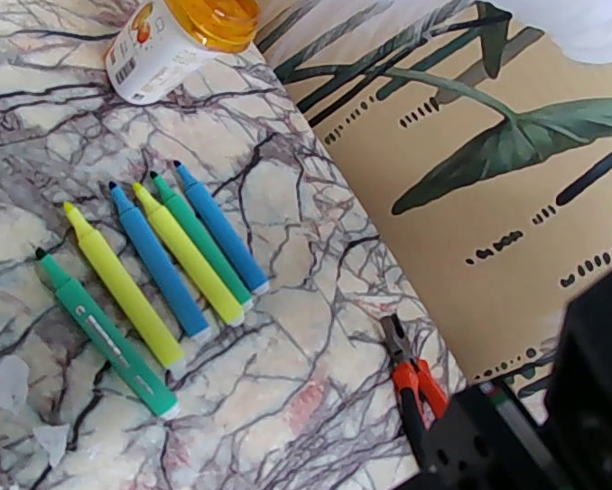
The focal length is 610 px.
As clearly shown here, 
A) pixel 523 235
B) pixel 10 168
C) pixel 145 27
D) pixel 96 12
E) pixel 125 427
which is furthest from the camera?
pixel 523 235

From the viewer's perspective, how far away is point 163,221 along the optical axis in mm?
406

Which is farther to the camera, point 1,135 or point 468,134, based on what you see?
point 468,134

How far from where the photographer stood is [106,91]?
1.466 feet

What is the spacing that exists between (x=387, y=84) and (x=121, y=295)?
496 millimetres

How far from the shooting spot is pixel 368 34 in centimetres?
72.4

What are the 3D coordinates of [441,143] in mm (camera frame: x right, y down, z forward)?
(167, -126, 725)

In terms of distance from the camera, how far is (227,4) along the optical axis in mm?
421

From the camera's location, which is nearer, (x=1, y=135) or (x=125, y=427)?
(x=125, y=427)

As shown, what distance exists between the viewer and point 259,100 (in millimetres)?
648

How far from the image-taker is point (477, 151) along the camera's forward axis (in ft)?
2.33

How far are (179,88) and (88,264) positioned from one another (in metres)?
0.24

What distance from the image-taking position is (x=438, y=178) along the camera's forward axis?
73.8 cm

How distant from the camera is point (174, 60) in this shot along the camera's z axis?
427mm

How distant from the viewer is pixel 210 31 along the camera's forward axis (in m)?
0.41

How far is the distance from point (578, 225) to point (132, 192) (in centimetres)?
53.0

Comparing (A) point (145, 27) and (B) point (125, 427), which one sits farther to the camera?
(A) point (145, 27)

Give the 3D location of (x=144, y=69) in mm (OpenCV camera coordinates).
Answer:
(-121, -135, 435)

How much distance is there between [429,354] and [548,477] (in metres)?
0.53

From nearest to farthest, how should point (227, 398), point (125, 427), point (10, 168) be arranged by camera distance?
point (125, 427) → point (10, 168) → point (227, 398)

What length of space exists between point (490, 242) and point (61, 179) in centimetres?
53.5

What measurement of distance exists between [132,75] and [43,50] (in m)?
0.07

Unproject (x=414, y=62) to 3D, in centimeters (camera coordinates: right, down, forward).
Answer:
(13.5, -22.5, 71.2)
